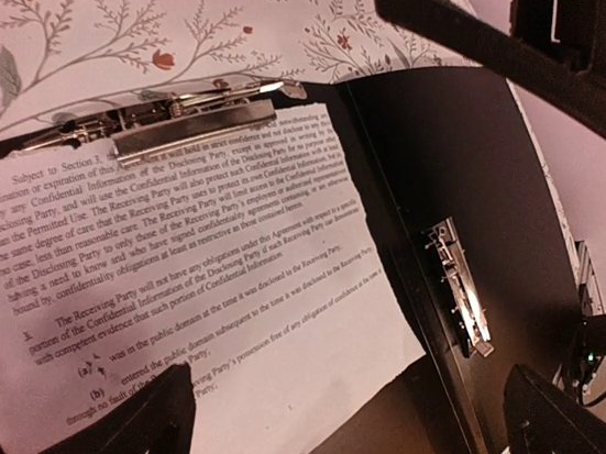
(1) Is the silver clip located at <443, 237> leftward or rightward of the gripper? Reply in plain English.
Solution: With the gripper as reference, the silver clip located at <443, 237> sits to the right.
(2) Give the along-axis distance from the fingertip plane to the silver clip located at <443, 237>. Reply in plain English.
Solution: The approach depth from the fingertips to the silver clip located at <443, 237> is about 14.4 cm.
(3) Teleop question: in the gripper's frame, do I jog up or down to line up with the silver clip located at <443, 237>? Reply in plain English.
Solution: For pointing at the silver clip located at <443, 237>, the required vertical shift in gripper coordinates is down.
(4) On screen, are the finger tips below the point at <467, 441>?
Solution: No.
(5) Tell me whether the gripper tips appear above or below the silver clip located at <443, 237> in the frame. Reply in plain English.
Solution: The gripper tips appear below the silver clip located at <443, 237> in the frame.
